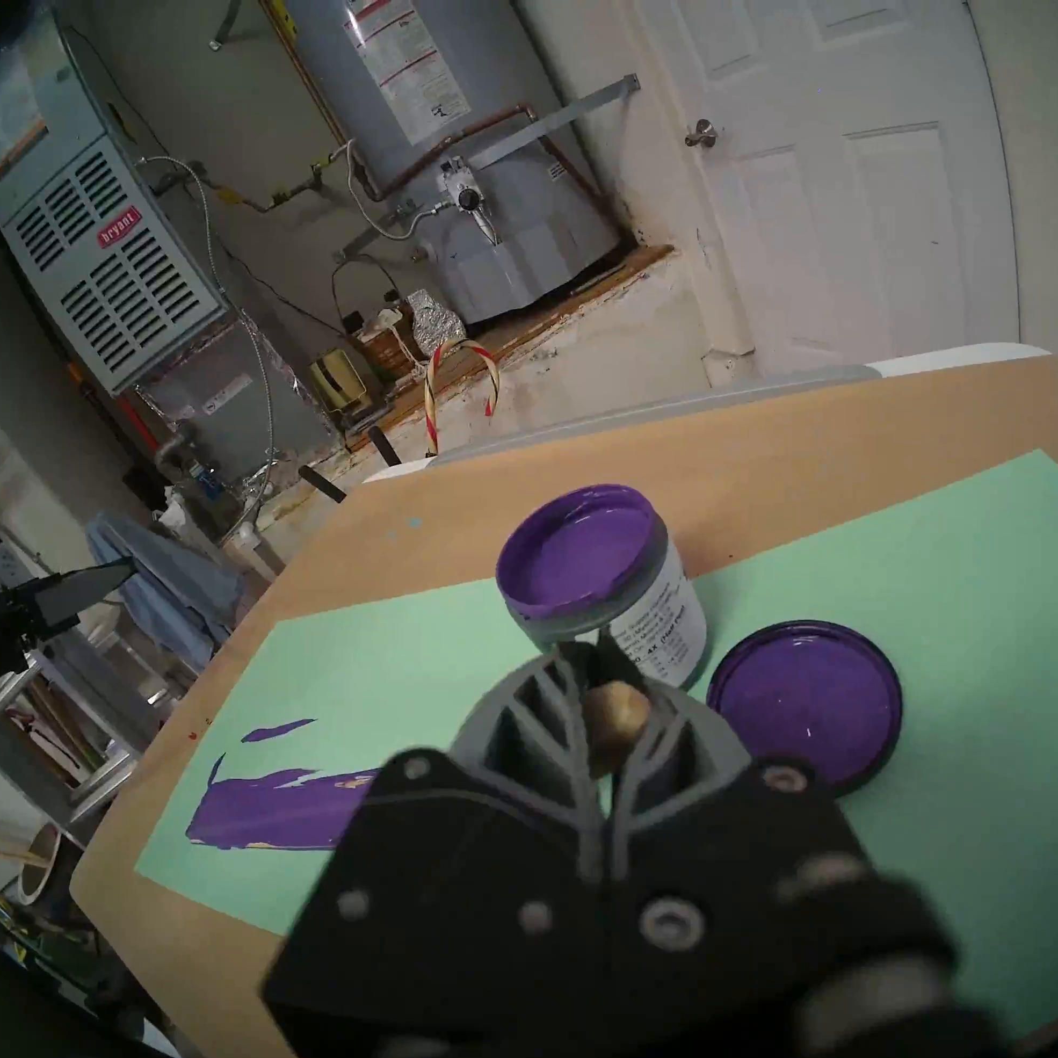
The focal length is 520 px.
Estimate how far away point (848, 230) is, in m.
1.06
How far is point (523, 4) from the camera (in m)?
1.31
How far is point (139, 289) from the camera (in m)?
1.00
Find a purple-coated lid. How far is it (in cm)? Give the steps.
Position in the image: (805, 689)
Opposite edges: (722, 659), (898, 734)
Span in pixels = sqrt((898 - 722)^2 + (734 - 659)^2) = 191 px
Physical span ≈ 7.2 cm
Distance from the camera = focal length * physical span / span in pixels = 520 * 7.2 / 191 = 19.6 cm
